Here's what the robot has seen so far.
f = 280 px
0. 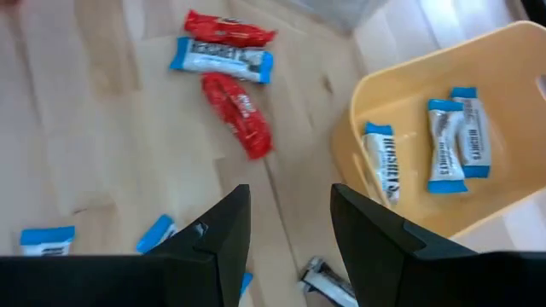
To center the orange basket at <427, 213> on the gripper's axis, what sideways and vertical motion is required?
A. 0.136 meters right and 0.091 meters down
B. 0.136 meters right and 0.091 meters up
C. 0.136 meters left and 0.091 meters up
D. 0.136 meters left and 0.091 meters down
A.
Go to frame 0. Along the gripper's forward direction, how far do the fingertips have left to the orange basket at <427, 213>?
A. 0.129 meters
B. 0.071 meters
A.
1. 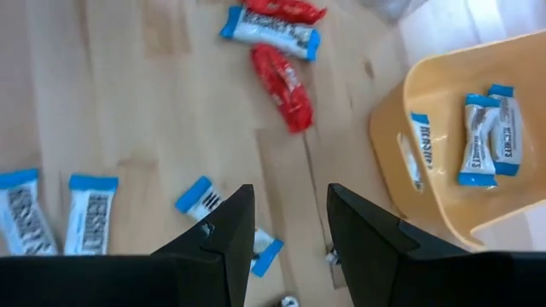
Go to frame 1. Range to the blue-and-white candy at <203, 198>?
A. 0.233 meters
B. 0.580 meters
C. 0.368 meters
A.
